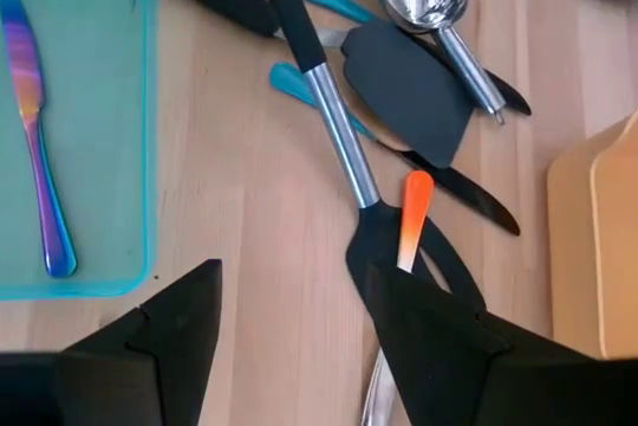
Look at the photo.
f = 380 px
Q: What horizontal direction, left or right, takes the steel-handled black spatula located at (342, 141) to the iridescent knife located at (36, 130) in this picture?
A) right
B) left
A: B
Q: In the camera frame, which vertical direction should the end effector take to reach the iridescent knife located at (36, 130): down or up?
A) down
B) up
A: B
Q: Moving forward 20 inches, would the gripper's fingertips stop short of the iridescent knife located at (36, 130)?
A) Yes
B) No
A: B
